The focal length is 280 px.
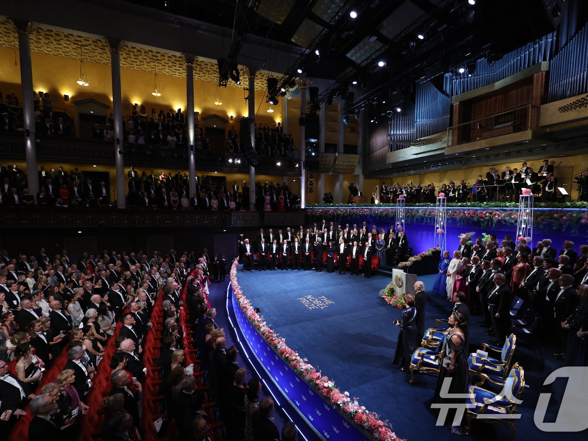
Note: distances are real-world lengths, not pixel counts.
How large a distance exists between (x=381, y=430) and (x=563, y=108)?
1308cm

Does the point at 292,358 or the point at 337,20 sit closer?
the point at 292,358

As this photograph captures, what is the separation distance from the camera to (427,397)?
166 inches

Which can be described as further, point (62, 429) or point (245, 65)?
point (245, 65)

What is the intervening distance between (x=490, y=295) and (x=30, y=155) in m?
17.1

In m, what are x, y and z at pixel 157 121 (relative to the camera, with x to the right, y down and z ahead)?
(-7.79, -5.66, 15.97)

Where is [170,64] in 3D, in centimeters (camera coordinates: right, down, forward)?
(-738, -927, 1671)

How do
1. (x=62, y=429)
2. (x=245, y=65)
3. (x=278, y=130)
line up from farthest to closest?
(x=278, y=130) → (x=245, y=65) → (x=62, y=429)

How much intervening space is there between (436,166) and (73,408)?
18301mm

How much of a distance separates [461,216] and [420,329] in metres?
7.05

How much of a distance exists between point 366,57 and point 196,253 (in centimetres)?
1173

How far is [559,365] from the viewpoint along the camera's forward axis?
4761mm

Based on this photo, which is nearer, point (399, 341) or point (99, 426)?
point (99, 426)

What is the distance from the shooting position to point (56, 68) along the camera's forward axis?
15.5 meters

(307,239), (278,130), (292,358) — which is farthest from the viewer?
(278,130)

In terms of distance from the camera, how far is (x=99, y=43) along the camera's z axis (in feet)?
46.6

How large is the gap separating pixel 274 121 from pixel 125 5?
11.0 meters

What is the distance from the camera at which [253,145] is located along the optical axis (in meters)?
15.4

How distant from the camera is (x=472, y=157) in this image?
14.9m

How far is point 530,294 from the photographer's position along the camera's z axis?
557 cm

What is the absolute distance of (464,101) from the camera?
571 inches

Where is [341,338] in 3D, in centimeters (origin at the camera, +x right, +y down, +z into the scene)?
(100, 252, 609)

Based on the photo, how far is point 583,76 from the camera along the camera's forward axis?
998 cm
